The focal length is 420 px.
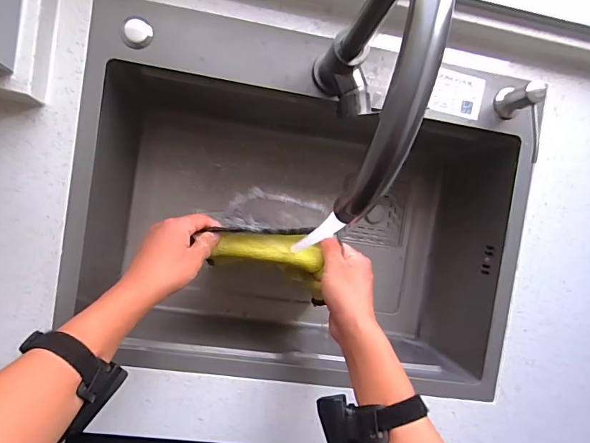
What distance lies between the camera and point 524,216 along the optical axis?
604 millimetres

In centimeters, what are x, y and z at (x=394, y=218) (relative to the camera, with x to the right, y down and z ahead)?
(18.8, -0.5, 81.0)

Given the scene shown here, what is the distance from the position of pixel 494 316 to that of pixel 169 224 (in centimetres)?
46.0

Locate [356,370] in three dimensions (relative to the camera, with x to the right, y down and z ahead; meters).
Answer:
(0.064, 0.155, 0.437)

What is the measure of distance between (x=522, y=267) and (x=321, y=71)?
386 millimetres

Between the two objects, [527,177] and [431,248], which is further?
[431,248]

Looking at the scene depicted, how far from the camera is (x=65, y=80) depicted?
50.5cm

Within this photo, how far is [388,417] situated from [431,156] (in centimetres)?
52.7

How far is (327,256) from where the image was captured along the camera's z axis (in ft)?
1.678

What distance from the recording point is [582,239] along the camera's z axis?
614 millimetres

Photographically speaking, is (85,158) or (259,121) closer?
(85,158)

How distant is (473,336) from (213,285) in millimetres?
425

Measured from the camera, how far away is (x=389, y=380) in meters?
0.406

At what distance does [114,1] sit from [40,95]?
0.143m

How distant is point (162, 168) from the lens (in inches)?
29.33

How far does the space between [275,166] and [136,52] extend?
0.302m

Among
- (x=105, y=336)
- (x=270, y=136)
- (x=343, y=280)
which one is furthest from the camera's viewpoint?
(x=270, y=136)

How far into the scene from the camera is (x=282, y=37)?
0.550 metres

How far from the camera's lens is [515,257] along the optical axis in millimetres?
600

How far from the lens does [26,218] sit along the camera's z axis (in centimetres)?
49.6

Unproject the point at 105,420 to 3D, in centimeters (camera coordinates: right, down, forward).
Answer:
(-23.7, 24.9, 51.7)

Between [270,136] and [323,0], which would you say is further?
[270,136]

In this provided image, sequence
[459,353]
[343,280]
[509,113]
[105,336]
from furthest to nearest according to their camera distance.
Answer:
[459,353], [509,113], [343,280], [105,336]
